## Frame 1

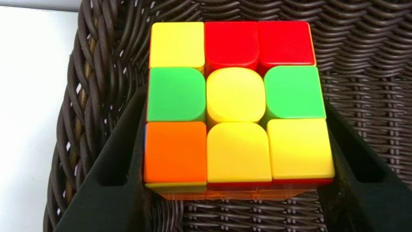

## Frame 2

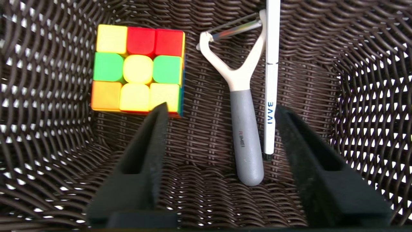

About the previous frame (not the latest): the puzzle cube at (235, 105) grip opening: 0.019 m
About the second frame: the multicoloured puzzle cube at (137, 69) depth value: 0.134 m
